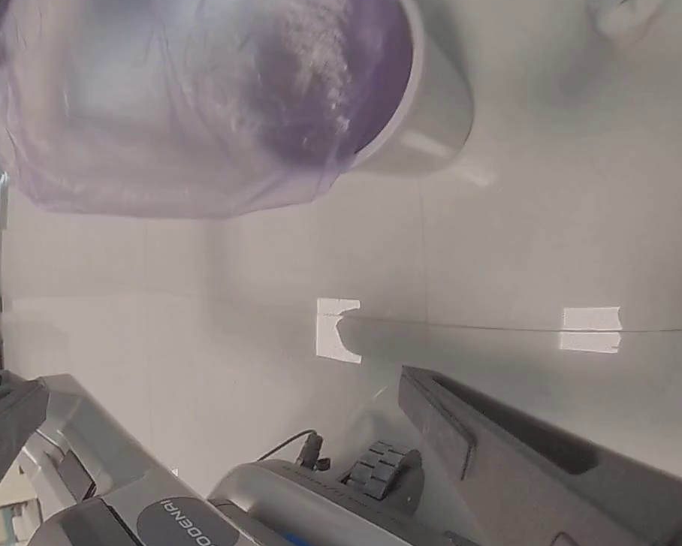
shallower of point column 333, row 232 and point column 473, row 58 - Point column 473, row 58
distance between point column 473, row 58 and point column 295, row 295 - 19 inches
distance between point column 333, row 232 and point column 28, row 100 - 20 inches
